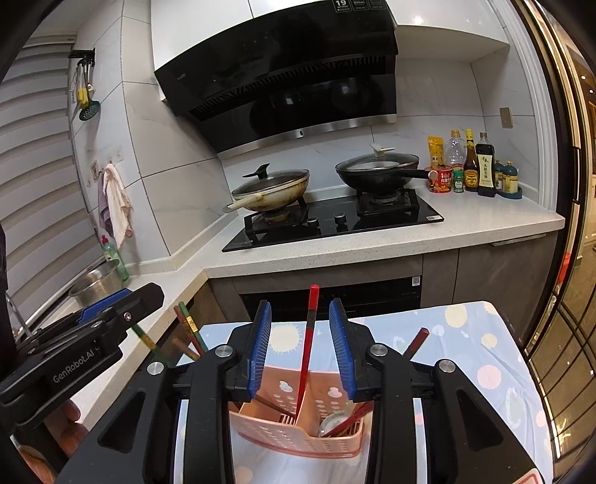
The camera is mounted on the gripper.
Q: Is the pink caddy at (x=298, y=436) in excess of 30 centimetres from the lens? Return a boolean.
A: False
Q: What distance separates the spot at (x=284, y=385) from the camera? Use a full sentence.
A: From the lens, the spot at (x=284, y=385) is about 23.5 centimetres away.
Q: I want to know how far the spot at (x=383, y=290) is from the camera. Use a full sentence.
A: From the viewpoint of this photo, the spot at (x=383, y=290) is 65.5 centimetres away.
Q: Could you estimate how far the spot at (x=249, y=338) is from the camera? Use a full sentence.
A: The spot at (x=249, y=338) is at a depth of 8.9 centimetres.
